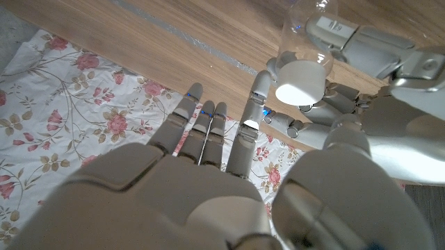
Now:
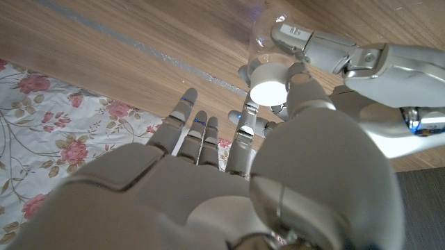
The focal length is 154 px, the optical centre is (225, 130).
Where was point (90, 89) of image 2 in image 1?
[130, 69]
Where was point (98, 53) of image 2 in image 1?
[136, 36]
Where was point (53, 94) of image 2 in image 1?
[101, 71]
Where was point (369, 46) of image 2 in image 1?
[433, 49]
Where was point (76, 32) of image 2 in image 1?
[118, 16]
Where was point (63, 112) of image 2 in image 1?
[109, 88]
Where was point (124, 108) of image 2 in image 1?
[158, 88]
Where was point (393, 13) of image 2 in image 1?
out of view
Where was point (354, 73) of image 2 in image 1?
[404, 81]
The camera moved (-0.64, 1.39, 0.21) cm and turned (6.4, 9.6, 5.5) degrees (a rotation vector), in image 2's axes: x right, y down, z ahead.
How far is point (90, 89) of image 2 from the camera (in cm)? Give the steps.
Same point in image 1: (130, 69)
Lens distortion: small, but non-square pixels can throw off triangulation
Depth by eye ≈ 45.2 cm
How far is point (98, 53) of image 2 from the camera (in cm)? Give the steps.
Same point in image 1: (136, 36)
Lens distortion: small, but non-square pixels can throw off triangulation
Depth by eye ≈ 33.1 cm
